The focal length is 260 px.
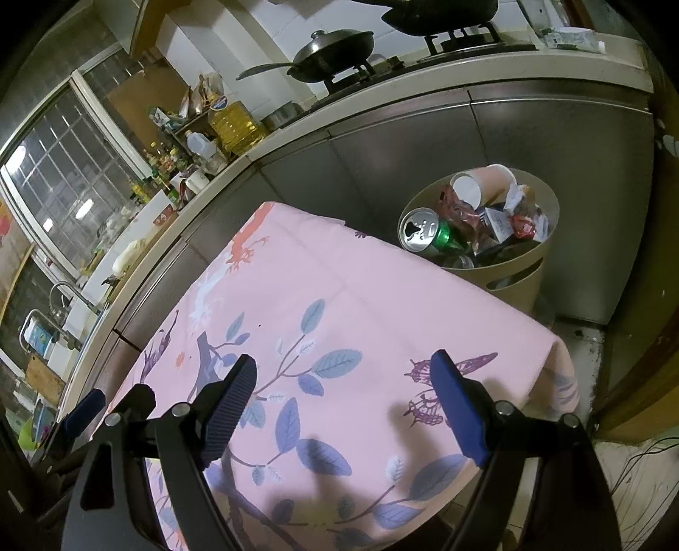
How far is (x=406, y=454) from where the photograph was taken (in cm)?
14.6

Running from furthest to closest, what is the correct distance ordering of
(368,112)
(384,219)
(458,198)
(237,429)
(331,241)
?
(384,219), (368,112), (331,241), (458,198), (237,429)

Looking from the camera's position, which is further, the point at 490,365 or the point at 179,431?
the point at 490,365

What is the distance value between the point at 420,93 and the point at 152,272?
0.85m

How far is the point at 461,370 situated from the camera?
0.16 meters

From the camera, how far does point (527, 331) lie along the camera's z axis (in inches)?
5.95

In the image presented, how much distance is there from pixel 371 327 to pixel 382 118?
473 millimetres

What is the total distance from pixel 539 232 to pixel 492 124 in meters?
0.27

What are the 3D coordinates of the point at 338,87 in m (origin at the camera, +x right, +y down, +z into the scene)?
(-0.007, -0.619, 0.629)

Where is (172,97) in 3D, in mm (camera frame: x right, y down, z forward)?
(-872, -986, 856)

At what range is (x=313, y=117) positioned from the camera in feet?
1.80

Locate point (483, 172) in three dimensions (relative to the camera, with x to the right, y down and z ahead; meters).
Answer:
(0.185, -0.148, 0.276)

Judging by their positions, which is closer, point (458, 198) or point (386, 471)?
point (386, 471)

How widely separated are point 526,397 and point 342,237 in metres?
0.26

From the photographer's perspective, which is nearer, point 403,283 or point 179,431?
point 179,431

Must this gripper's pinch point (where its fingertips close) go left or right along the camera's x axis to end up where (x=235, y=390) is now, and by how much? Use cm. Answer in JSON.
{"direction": "left", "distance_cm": 4.4}

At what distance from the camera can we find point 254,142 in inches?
38.42

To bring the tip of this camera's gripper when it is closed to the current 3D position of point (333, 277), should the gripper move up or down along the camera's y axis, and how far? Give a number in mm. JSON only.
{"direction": "up", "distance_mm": 47}

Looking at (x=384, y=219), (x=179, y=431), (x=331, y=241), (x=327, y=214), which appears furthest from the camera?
(x=327, y=214)

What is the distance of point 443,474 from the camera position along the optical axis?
125 millimetres

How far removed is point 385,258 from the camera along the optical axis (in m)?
0.26

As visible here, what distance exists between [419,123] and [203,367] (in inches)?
22.64

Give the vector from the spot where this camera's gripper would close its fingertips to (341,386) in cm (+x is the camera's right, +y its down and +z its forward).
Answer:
(0.0, 4.6, 7.4)

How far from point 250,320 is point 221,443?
0.25 meters

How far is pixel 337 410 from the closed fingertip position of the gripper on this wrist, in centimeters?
8.9

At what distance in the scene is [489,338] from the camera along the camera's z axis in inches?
6.50

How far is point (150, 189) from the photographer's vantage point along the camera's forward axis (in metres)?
0.97
